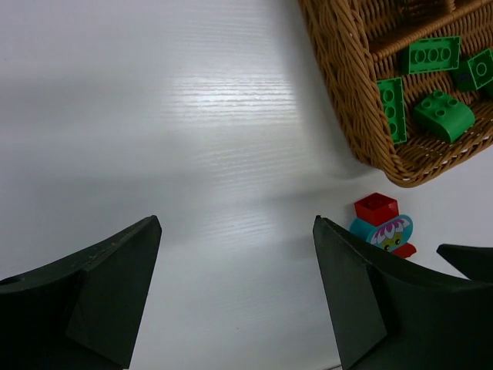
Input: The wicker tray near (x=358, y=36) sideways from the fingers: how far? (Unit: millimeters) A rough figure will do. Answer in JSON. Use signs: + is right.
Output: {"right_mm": 89}
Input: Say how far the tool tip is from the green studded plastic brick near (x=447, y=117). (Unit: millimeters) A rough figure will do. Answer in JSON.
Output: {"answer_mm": 259}
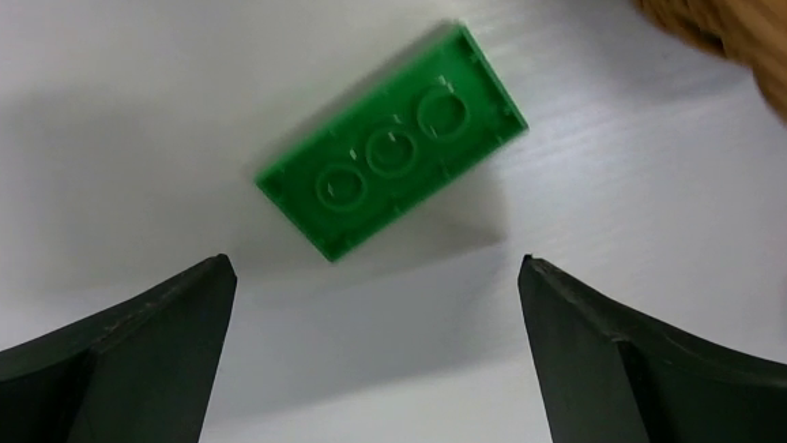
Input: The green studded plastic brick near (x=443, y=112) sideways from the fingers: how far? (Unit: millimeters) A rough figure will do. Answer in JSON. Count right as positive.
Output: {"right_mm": 18}
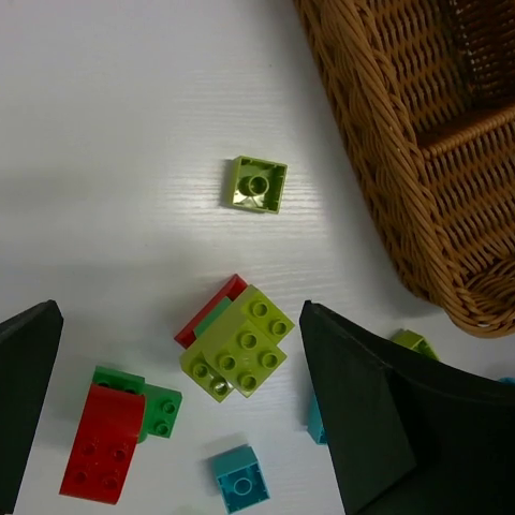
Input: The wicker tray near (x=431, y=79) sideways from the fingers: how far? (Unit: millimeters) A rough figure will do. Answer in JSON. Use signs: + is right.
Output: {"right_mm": 170}
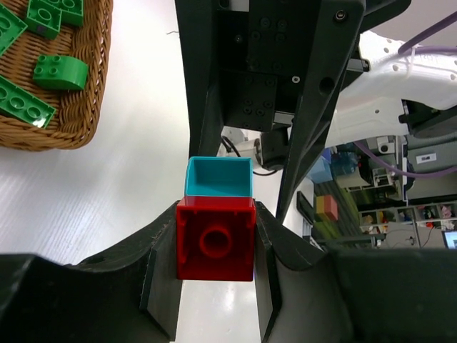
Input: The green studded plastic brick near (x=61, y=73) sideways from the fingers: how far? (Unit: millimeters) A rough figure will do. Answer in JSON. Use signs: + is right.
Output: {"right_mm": -178}
